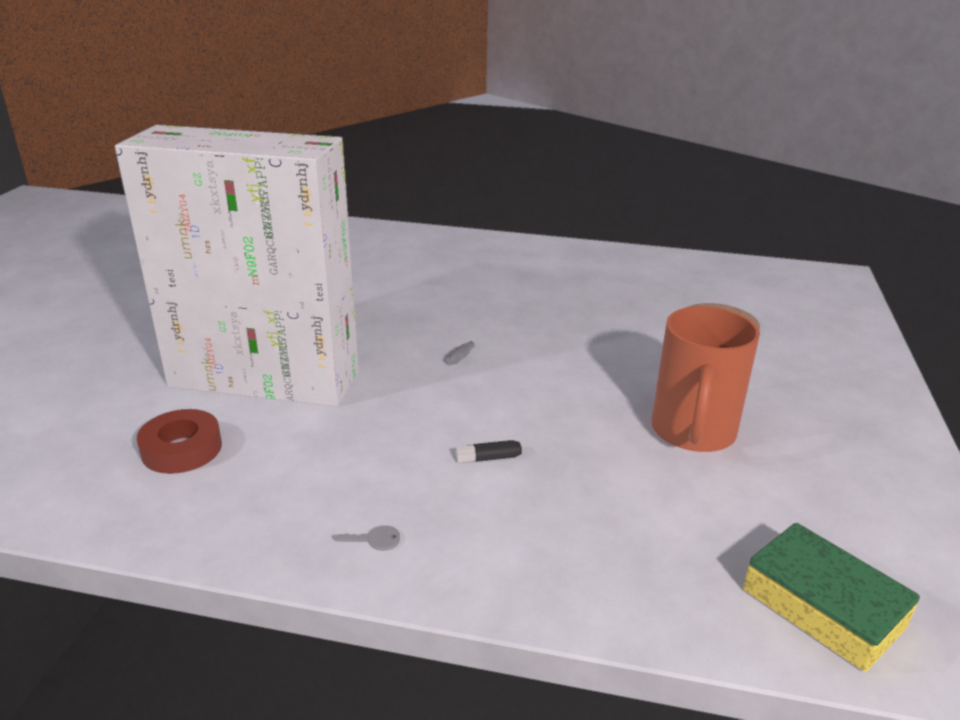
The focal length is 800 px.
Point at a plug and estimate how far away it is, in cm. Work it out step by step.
Pixel: (489, 451)
Edges: (456, 454), (521, 447)
Span in the image = √((521 - 456)² + (454 - 447)²) = 65 px
Actual span ≈ 5.4 cm
Depth = focal length · actual span / span in the image = 800 · 5.4 / 65 = 66.5 cm
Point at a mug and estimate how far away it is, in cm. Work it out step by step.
Pixel: (705, 375)
Edges: (659, 370), (747, 387)
Span in the image = √((747 - 659)² + (387 - 370)²) = 90 px
Actual span ≈ 7.1 cm
Depth = focal length · actual span / span in the image = 800 · 7.1 / 90 = 63.1 cm
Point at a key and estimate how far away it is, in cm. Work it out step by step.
Pixel: (375, 538)
Edges: (333, 538), (399, 538)
Span in the image = 399 - 333 = 66 px
Actual span ≈ 4.8 cm
Depth = focal length · actual span / span in the image = 800 · 4.8 / 66 = 58.2 cm
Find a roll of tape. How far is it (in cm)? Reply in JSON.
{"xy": [182, 452], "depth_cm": 63.6}
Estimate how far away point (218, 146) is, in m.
0.635
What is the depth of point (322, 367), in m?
0.708
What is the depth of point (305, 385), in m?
0.722
